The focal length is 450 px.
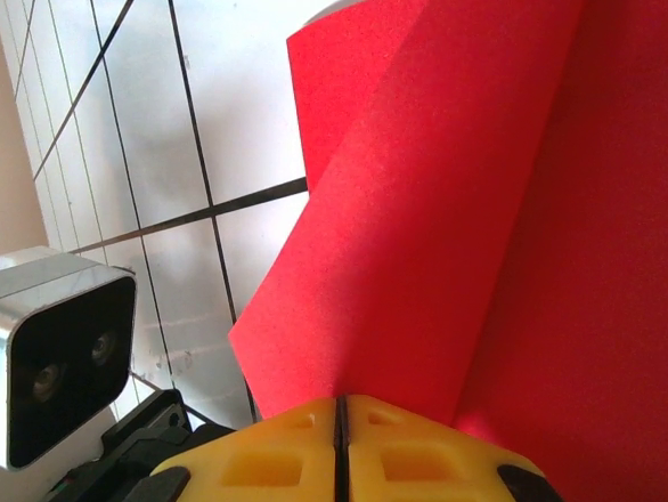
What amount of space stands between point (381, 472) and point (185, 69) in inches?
6.29

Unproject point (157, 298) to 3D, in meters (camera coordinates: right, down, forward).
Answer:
(-0.099, 0.027, 0.253)

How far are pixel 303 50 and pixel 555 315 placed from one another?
82 mm

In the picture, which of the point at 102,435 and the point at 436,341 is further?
the point at 102,435

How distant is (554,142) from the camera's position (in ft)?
0.237

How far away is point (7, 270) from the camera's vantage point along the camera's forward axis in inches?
4.39

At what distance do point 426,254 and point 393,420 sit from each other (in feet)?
0.096

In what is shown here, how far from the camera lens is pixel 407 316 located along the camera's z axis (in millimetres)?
85

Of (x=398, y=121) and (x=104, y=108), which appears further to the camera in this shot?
(x=104, y=108)

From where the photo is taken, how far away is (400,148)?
7.7 centimetres

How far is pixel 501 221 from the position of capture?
77 millimetres

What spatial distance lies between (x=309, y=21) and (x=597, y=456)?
11.1 cm

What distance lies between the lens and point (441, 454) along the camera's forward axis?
0.225ft

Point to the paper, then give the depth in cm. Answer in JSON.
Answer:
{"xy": [469, 215], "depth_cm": 7.7}

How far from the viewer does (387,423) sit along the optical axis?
0.077 metres

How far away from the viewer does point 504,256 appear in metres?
0.080

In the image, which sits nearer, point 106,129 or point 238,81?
point 238,81

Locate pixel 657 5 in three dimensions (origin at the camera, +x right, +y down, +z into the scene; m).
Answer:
(0.043, -0.032, 0.059)
